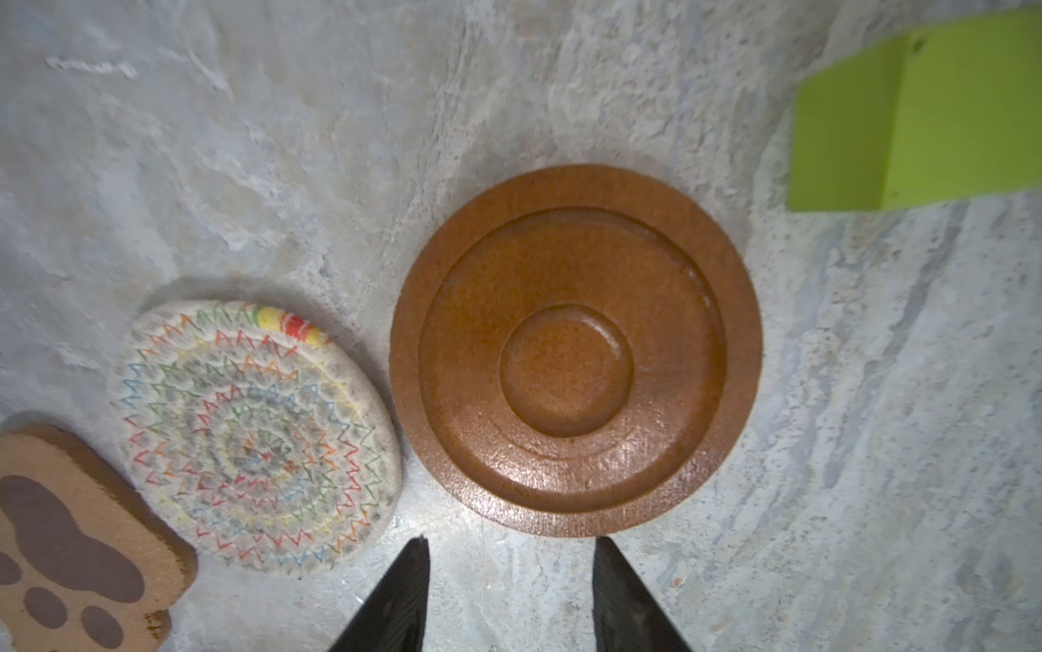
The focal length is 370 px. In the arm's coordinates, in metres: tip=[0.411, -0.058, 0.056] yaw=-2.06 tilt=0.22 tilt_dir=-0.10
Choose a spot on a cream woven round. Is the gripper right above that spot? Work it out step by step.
Cream woven round: pixel (258, 438)
Spot straight below the gripper: (516, 471)
Error right in the image ≈ -0.095 m
Error up in the image ≈ 0.007 m
Image right, in the arm's axes = (cos(yaw), sin(yaw)) = (cos(-2.06), sin(-2.06)) = (-0.470, -0.883)
Image up, in the arm's axes = (-sin(yaw), cos(yaw)) = (0.883, -0.470)
Move = error right · image right + error up · image up = -0.095 · (-0.470, -0.883) + 0.007 · (0.883, -0.470) = (0.051, 0.081) m
Target = tip + move = (0.411, -0.058) + (0.051, 0.081) = (0.462, 0.023) m
Distance to move = √(0.051² + 0.081²) = 0.096 m
Lined up (within 0.02 m)? 0.096 ≥ 0.02, so no
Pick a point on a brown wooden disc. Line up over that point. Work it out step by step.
Brown wooden disc: pixel (577, 329)
Spot straight below the gripper: (516, 471)
Error right in the image ≈ 0.018 m
Error up in the image ≈ 0.048 m
Image right, in the arm's axes = (cos(yaw), sin(yaw)) = (cos(-2.06), sin(-2.06)) = (-0.470, -0.883)
Image up, in the arm's axes = (-sin(yaw), cos(yaw)) = (0.883, -0.470)
Move = error right · image right + error up · image up = 0.018 · (-0.470, -0.883) + 0.048 · (0.883, -0.470) = (0.034, -0.038) m
Target = tip + move = (0.411, -0.058) + (0.034, -0.038) = (0.445, -0.096) m
Distance to move = √(0.034² + (-0.038)²) = 0.051 m
Already lined up (within 0.02 m)? 0.051 ≥ 0.02, so no
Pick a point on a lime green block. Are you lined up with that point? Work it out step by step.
Lime green block: pixel (917, 127)
Spot straight below the gripper: (516, 471)
Error right in the image ≈ 0.078 m
Error up in the image ≈ 0.094 m
Image right, in the arm's axes = (cos(yaw), sin(yaw)) = (cos(-2.06), sin(-2.06)) = (-0.470, -0.883)
Image up, in the arm's axes = (-sin(yaw), cos(yaw)) = (0.883, -0.470)
Move = error right · image right + error up · image up = 0.078 · (-0.470, -0.883) + 0.094 · (0.883, -0.470) = (0.046, -0.113) m
Target = tip + move = (0.411, -0.058) + (0.046, -0.113) = (0.457, -0.171) m
Distance to move = √(0.046² + (-0.113)²) = 0.122 m
Lined up (within 0.02 m)? 0.122 ≥ 0.02, so no
